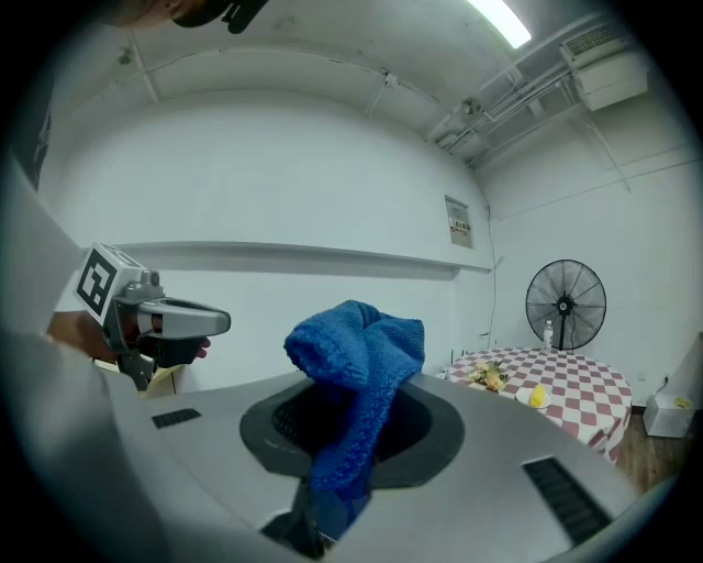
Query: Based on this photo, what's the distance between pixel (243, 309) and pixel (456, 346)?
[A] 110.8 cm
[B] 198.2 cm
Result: B
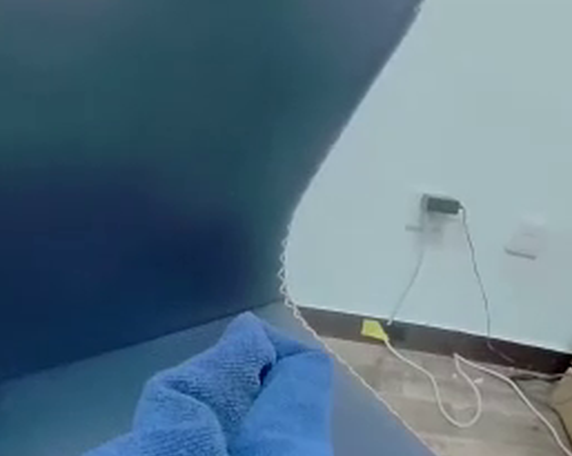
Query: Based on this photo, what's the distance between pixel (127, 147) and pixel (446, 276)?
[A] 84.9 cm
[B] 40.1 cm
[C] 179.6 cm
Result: A
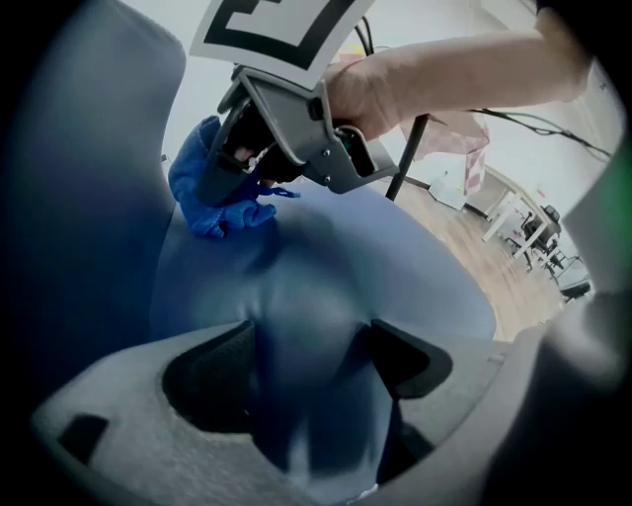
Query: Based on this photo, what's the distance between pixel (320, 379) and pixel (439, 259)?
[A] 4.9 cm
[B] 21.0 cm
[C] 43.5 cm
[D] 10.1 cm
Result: B
